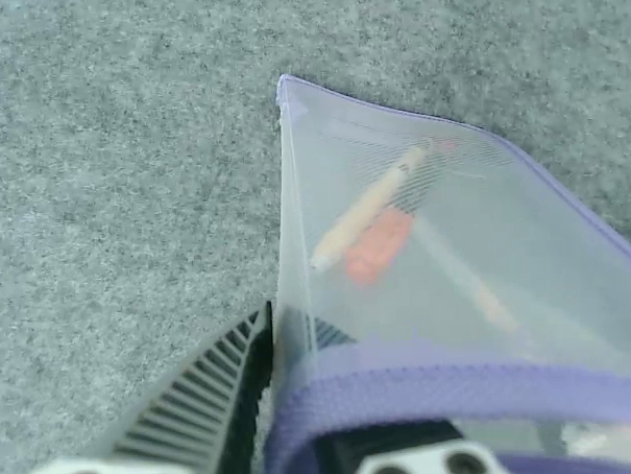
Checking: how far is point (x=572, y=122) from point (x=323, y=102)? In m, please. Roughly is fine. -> About 0.15 m.
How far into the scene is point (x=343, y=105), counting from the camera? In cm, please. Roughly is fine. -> About 26 cm.
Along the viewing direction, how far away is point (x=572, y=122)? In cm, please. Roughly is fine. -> About 29 cm.
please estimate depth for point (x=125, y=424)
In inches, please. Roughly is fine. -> About 3 in.
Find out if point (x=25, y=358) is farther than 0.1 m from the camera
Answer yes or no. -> Yes.
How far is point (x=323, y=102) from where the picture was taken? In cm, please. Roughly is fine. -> About 26 cm.
